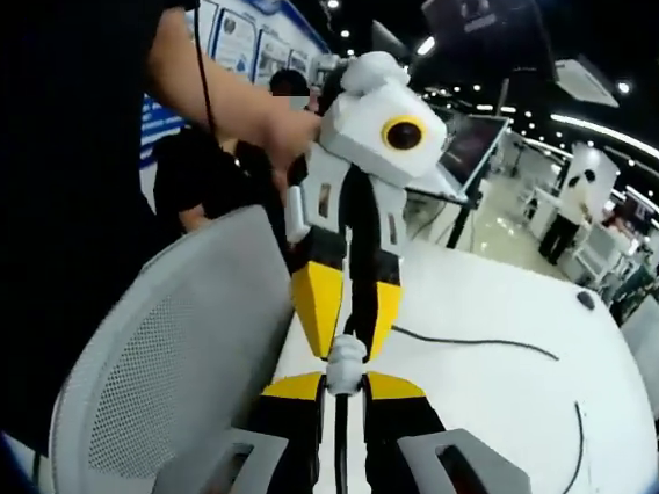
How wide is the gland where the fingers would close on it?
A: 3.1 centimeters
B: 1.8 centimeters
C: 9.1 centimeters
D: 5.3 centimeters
B
